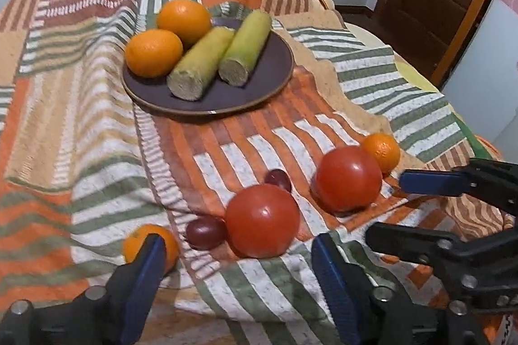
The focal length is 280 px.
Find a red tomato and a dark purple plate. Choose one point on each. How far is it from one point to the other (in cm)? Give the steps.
Red tomato: at (262, 217), depth ≈ 15.5 cm
Dark purple plate: at (272, 72), depth ≈ 28.8 cm
Offset across the image ≈ 13.3 cm
Depth offset = 28.8 − 15.5 = 13.3 cm
Straight-line distance = √(offset across the image² + depth offset²) = √(13.3² + 13.3²) = 18.8 cm
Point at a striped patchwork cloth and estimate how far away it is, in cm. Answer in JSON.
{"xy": [34, 174], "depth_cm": 19.8}
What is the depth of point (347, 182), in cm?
17.6
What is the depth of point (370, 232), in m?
0.138
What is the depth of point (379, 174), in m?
0.182
